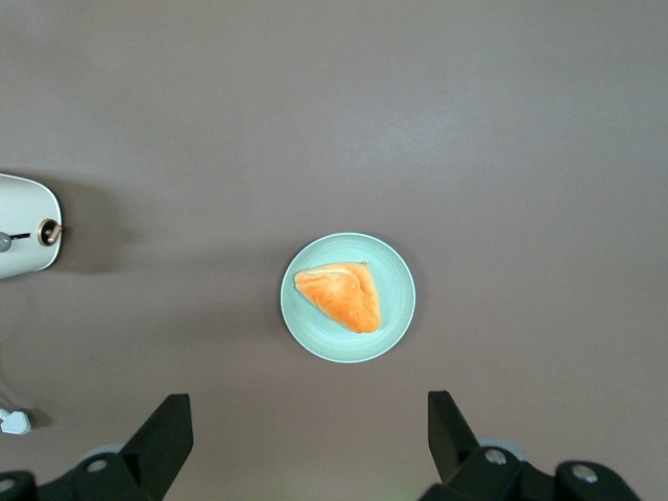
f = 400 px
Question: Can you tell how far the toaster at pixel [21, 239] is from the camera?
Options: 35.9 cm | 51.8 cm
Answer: 51.8 cm

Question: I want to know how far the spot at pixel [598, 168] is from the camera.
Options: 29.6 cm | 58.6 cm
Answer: 58.6 cm

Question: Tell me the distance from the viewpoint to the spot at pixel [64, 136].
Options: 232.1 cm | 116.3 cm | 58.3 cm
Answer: 58.3 cm

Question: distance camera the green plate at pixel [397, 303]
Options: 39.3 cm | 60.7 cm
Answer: 60.7 cm

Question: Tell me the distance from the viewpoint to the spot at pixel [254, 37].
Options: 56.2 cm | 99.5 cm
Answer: 56.2 cm

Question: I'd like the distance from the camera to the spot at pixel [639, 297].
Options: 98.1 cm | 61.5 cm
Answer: 61.5 cm

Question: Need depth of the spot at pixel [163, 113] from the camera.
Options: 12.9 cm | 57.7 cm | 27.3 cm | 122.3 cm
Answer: 57.7 cm

